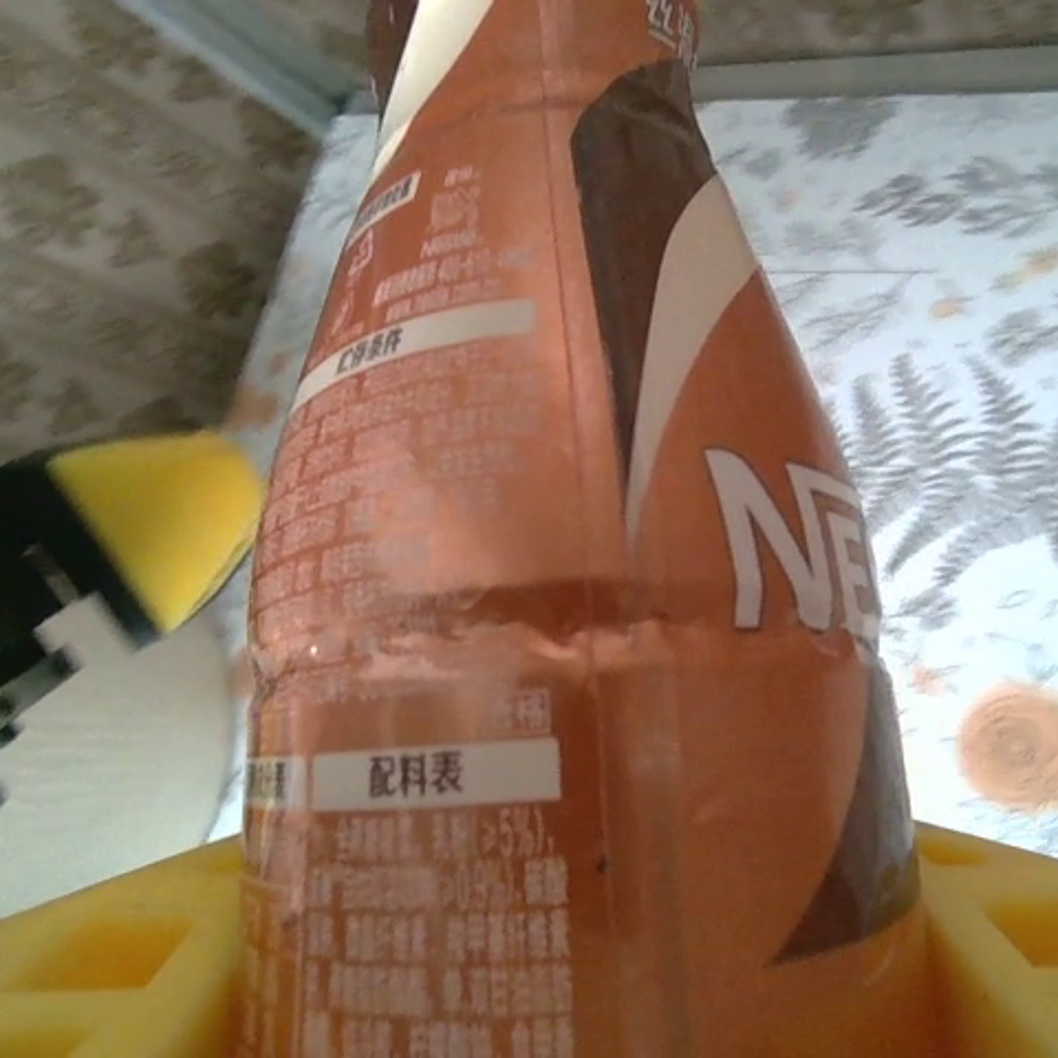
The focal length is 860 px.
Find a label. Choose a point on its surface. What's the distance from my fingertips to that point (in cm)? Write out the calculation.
Where the fingertips would meet: pixel (594, 856), depth ≈ 9.3 cm
Label: pixel (578, 574), depth ≈ 5.8 cm
Forward = object depth − fingertip depth = 5.8 − 9.3 = -3.5 cm
Right of the fingertips ≈ -0.2 cm
Down from the fingertips ≈ -3.3 cm
Total distance = √(forward² + right² + down²) = √((-3.5)² + (-0.2)² + (-3.3)²) = 4.8 cm
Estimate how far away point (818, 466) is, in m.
0.069
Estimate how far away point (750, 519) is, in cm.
6.3
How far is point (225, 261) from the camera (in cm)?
73.5
